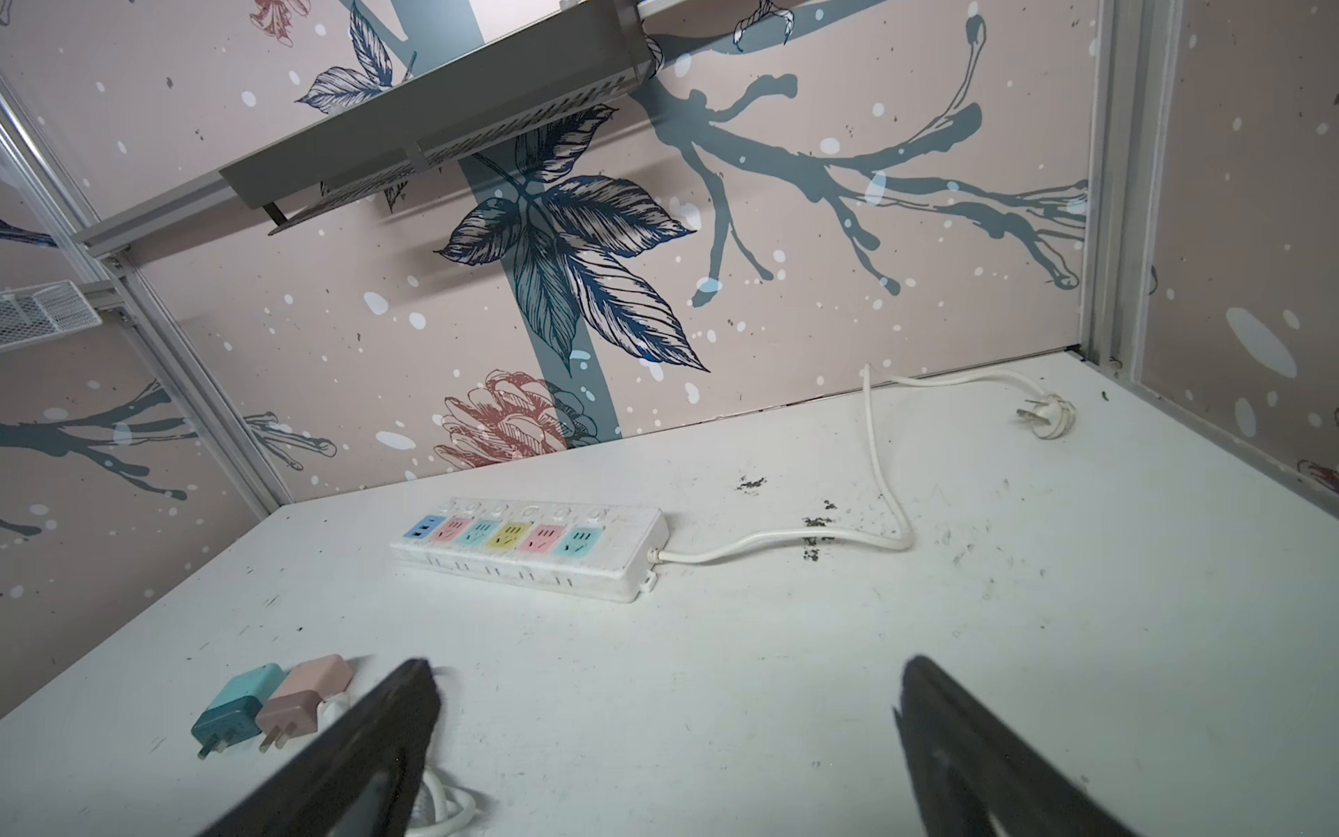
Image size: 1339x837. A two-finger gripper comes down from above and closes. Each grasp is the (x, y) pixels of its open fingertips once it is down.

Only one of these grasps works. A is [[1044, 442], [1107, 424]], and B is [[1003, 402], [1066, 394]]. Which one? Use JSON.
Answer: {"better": "B", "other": "slips"}

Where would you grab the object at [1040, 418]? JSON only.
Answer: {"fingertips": [[1005, 429], [1089, 407]]}

